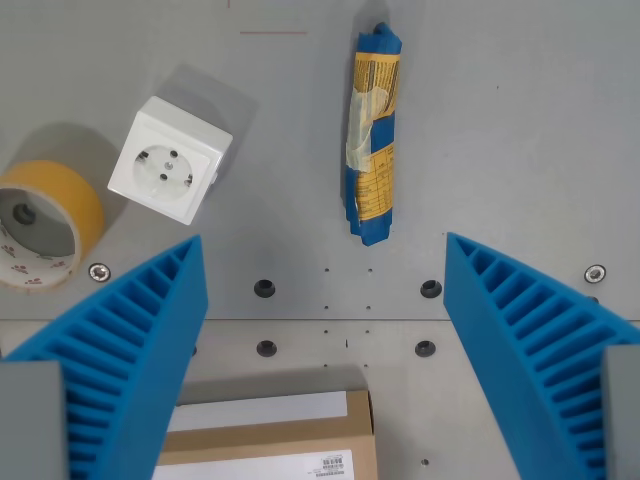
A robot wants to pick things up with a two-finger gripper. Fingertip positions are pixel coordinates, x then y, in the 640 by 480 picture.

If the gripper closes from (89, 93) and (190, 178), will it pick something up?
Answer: No

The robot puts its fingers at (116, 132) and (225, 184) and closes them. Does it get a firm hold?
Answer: Yes

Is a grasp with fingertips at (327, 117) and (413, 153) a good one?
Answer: Yes

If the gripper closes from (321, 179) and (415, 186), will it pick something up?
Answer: Yes

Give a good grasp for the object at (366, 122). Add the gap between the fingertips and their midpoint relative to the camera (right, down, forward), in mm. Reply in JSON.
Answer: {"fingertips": [[331, 137], [407, 136]], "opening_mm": 56, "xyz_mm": [34, -81, 445]}

